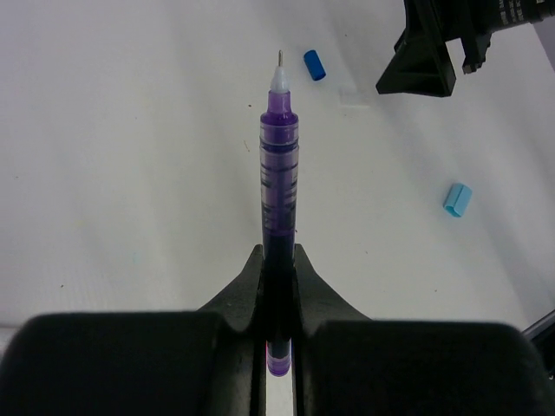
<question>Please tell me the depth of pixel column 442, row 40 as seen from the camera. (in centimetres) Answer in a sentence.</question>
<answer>From where the picture was taken, pixel column 442, row 40 is about 26.6 cm away.</answer>
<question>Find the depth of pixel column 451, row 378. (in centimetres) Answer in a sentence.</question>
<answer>The estimated depth of pixel column 451, row 378 from the camera is 3.1 cm.</answer>
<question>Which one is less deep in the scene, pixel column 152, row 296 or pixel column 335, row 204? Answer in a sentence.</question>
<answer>In the depth comparison of pixel column 152, row 296 and pixel column 335, row 204, the closer one is pixel column 152, row 296.</answer>
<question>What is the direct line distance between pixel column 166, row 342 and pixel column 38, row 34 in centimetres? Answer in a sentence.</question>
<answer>The real-world distance between pixel column 166, row 342 and pixel column 38, row 34 is approximately 36.9 cm.</answer>
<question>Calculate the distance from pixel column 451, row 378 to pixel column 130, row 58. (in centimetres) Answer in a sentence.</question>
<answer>The estimated distance from pixel column 130, row 58 to pixel column 451, row 378 is 36.4 cm.</answer>
